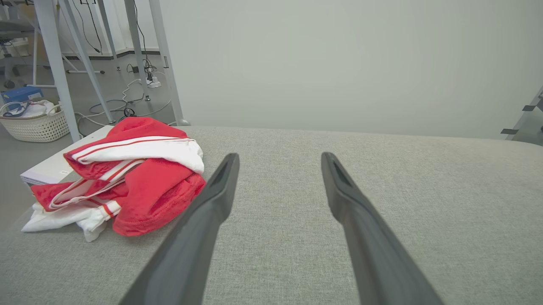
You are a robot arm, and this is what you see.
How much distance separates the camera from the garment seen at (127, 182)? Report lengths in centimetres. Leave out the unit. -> 22.2
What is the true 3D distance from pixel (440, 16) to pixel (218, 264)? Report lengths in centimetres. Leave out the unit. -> 73.5
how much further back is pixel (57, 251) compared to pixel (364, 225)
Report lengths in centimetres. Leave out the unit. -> 15.1
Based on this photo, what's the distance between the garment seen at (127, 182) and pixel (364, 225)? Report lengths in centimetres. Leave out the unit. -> 24.4
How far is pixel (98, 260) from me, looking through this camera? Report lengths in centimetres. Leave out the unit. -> 21.0
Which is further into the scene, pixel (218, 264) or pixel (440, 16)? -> pixel (440, 16)
